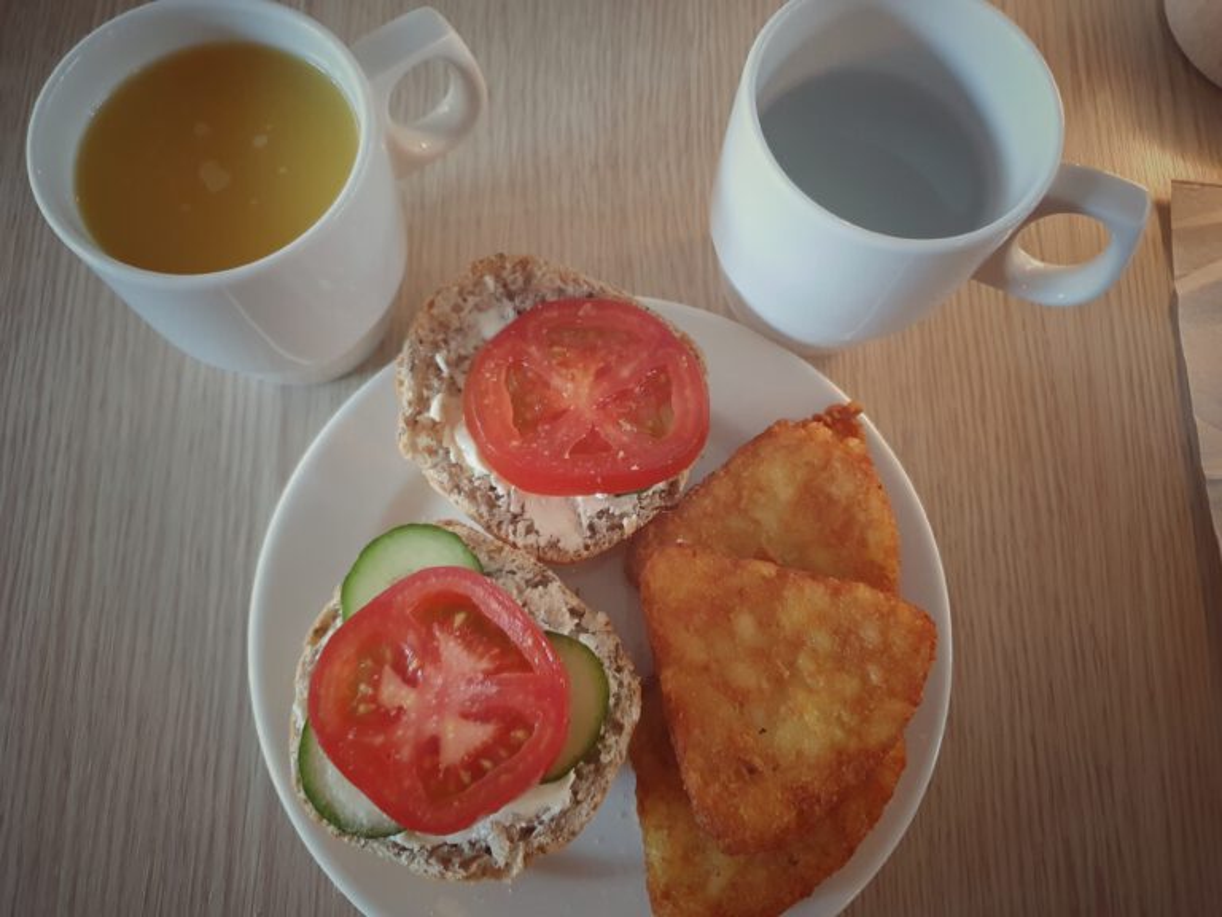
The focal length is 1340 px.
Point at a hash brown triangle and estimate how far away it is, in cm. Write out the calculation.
Pixel: (778, 685)
Endpoints: (721, 554), (826, 809)
Apparent size = √((826 − 721)² + (809 − 554)²) = 276 px
True size ≈ 8.1 cm
Distance = focal length × true size / apparent size = 1340 × 8.1 / 276 = 39.3 cm
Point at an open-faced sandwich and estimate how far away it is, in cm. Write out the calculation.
Pixel: (459, 704)
Endpoints: (404, 526), (509, 876)
Apparent size = √((509 − 404)² + (876 − 526)²) = 365 px
True size ≈ 10.1 cm
Distance = focal length × true size / apparent size = 1340 × 10.1 / 365 = 37.1 cm
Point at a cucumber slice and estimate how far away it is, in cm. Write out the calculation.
Pixel: (401, 561)
Endpoints: (339, 589), (457, 537)
Apparent size = √((457 − 339)² + (589 − 537)²) = 129 px
True size ≈ 3.7 cm
Distance = focal length × true size / apparent size = 1340 × 3.7 / 129 = 38.4 cm
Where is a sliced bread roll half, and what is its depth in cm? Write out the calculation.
Pixel: (548, 799)
Endpoints: (433, 876), (573, 596)
Apparent size = √((573 − 433)² + (876 − 596)²) = 313 px
True size ≈ 9.1 cm
Distance = focal length × true size / apparent size = 1340 × 9.1 / 313 = 39.0 cm
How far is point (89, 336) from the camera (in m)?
0.465
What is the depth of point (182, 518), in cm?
44.8
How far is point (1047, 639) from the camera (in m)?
0.452
